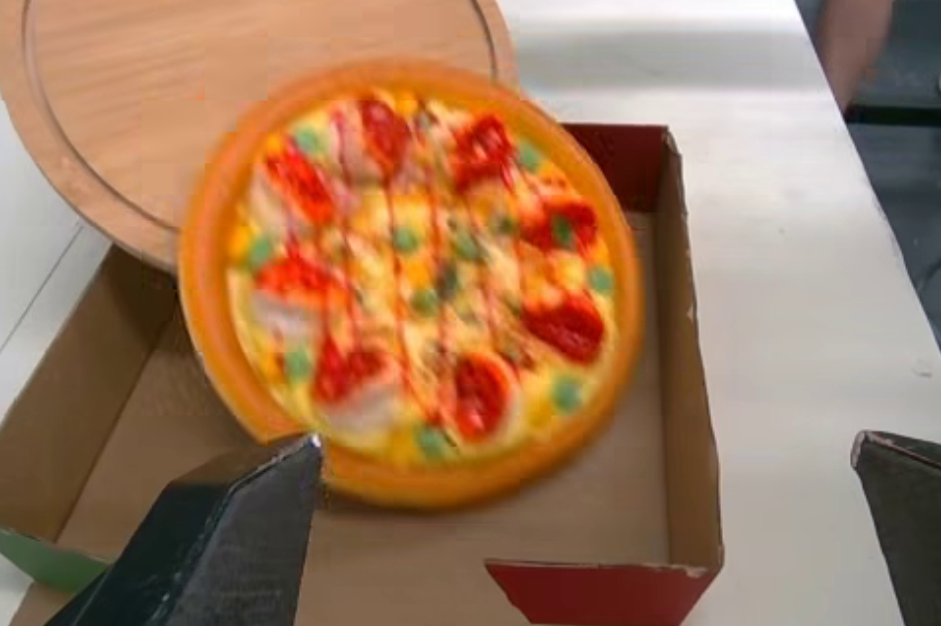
the pizza width (real) (centimeters) = 14.5
the pizza at (x=430, y=270)–the wooden peel at (x=146, y=24) distance (centimeters) = 15.3
the pizza range from camera (centimeters) = 27.4
sensor-to-wooden peel at (x=146, y=24) distance (centimeters) = 29.6
